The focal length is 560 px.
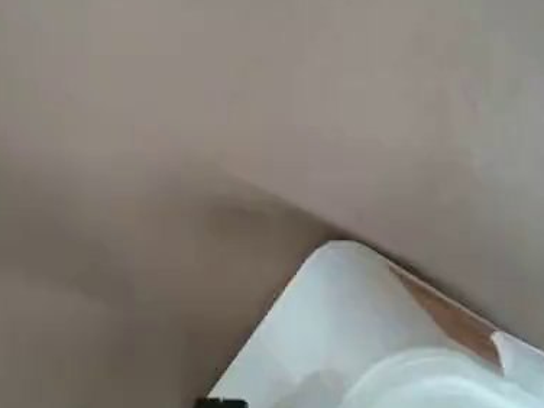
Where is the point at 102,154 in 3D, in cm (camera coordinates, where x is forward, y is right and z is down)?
(22.1, -6.7, -2.0)

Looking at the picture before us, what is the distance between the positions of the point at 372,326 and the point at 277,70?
108mm

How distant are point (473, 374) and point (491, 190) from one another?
12.5 cm

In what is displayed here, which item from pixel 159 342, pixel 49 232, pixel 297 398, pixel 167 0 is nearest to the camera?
pixel 297 398

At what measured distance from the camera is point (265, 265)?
0.24m

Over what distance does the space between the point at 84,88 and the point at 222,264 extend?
0.294ft

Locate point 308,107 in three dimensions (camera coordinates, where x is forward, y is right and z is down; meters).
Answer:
(0.226, 0.014, -0.038)

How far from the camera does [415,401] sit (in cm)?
13.2

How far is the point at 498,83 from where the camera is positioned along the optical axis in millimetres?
231

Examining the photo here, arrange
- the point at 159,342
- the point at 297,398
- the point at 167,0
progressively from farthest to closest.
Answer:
the point at 159,342 > the point at 167,0 > the point at 297,398

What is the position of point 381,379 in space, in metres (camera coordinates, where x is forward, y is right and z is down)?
(0.137, 0.027, 0.044)

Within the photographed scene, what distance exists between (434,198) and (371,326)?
97 mm

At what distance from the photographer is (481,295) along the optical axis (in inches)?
10.23

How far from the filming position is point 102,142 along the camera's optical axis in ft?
0.72

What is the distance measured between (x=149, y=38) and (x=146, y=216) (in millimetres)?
69

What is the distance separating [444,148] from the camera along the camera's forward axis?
23.7 cm

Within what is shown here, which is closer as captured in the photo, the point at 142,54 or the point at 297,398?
the point at 297,398

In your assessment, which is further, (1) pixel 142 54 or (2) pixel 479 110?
(2) pixel 479 110

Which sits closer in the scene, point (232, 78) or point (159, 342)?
point (232, 78)

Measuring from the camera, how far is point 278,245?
0.792 ft

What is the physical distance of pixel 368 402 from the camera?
13.5 centimetres

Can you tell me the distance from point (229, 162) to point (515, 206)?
126 mm

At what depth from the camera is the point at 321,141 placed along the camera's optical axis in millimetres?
230
